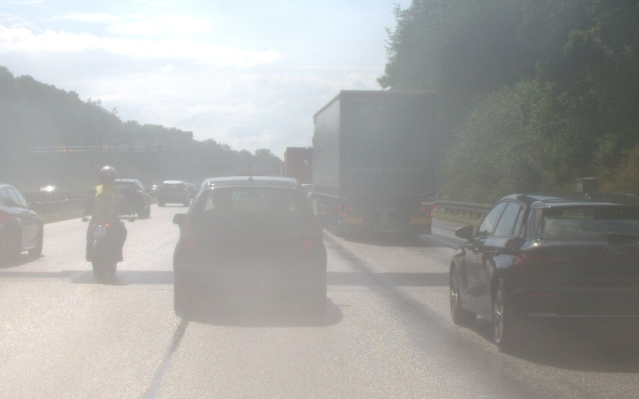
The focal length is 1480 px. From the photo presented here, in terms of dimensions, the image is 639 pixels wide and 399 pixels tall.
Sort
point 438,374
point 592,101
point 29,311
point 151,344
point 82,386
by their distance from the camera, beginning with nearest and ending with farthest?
point 82,386 → point 438,374 → point 151,344 → point 29,311 → point 592,101

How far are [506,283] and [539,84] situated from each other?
68.2 meters

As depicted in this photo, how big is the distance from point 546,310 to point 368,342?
2.17 meters

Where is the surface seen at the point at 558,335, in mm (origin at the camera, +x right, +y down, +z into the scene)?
(2024, 1142, 12622)

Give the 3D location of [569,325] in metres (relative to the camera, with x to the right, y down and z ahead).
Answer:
(2.09, 1.04, 12.48)

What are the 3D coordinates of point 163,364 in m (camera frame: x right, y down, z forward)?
(-1.30, 1.37, 12.35)

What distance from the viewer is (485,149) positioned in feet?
251

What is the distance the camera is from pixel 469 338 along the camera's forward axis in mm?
14740

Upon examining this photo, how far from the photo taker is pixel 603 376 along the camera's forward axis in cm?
1197

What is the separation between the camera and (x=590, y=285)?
12530mm

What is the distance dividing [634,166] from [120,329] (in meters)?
41.4

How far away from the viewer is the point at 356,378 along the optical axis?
11387mm

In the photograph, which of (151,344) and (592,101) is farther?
(592,101)

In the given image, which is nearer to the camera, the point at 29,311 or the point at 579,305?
the point at 579,305

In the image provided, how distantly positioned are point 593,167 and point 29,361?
1901 inches

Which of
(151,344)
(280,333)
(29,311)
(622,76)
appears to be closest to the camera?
(151,344)

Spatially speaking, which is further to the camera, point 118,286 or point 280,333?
point 118,286

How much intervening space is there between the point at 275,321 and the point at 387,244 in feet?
76.4

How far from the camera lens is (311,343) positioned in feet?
46.5

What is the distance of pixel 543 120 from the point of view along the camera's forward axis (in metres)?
69.1

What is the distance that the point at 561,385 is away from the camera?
11790mm

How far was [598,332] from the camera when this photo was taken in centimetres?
1255

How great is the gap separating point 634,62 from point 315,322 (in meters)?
43.2
